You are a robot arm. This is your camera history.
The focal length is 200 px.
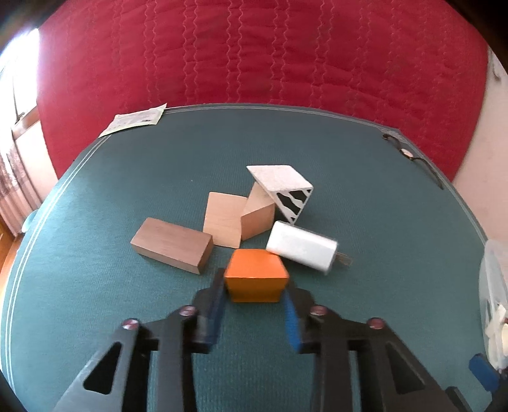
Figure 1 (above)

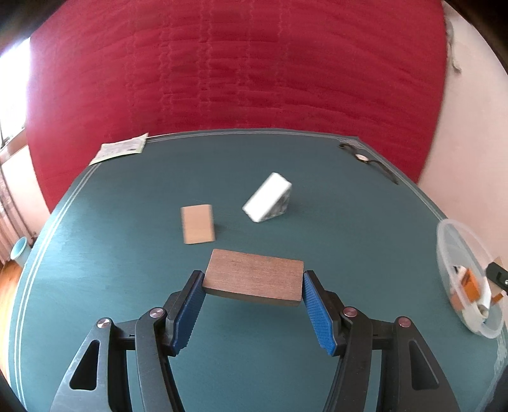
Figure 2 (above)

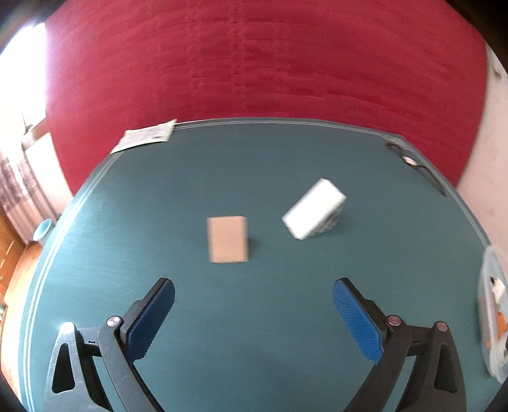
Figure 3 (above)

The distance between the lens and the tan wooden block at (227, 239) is 0.165 m.
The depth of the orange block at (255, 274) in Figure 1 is 0.100 m.
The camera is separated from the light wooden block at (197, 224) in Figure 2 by 0.197 m.
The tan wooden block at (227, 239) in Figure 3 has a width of 0.035 m.
